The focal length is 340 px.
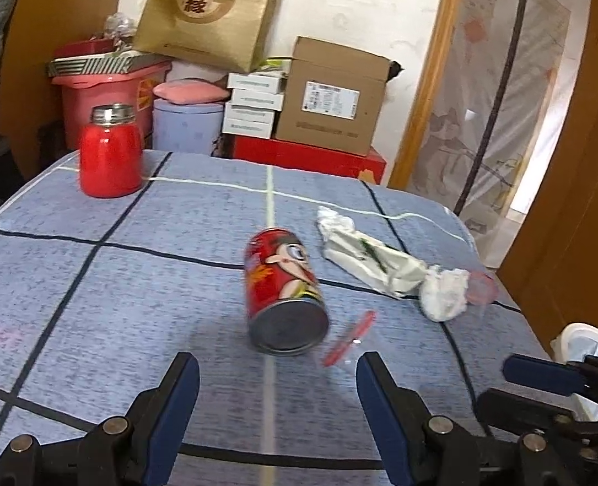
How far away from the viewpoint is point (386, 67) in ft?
2.41

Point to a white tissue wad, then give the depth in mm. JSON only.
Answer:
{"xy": [445, 293], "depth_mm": 270}

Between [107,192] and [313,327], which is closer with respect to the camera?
[313,327]

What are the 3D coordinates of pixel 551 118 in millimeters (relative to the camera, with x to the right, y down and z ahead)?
(1145, -585, 1144)

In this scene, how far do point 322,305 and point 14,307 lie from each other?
22.5cm

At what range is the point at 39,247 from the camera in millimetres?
242

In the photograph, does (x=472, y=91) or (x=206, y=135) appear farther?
(x=472, y=91)

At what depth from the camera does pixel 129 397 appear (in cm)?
16.0

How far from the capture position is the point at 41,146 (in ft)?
2.00

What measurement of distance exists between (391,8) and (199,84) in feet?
1.92

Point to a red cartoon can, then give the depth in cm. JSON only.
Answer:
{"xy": [284, 290], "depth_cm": 20.0}

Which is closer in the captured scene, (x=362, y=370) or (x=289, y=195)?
(x=362, y=370)

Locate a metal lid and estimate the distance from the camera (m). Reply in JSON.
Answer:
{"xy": [113, 115], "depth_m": 0.323}

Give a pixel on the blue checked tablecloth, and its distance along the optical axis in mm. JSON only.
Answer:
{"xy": [118, 303], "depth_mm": 217}

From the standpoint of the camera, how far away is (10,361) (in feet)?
0.48

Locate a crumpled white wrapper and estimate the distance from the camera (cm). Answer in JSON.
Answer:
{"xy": [372, 257], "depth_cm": 29.2}

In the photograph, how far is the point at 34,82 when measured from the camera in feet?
1.70

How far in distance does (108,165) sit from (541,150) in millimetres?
1643

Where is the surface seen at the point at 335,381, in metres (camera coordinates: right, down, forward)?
(0.025, 0.089, 0.206)

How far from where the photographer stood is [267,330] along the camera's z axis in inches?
8.01

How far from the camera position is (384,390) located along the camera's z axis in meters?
0.09

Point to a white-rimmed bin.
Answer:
(592,353)

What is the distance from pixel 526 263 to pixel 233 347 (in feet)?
5.07
